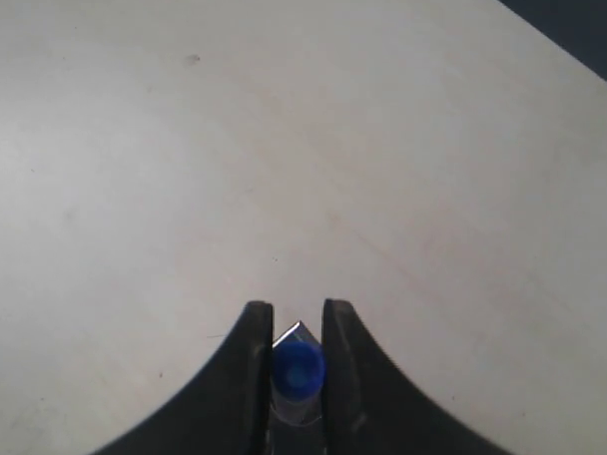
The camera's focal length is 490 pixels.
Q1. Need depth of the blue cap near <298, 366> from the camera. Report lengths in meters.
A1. 0.105 m.

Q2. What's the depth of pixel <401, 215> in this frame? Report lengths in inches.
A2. 11.1 in.

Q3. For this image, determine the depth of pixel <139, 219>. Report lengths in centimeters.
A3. 27.1 cm.

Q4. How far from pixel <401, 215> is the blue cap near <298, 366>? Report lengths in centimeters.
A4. 19.0 cm.

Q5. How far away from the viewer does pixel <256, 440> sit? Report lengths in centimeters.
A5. 7.9 cm.

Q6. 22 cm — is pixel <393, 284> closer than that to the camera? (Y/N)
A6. N.

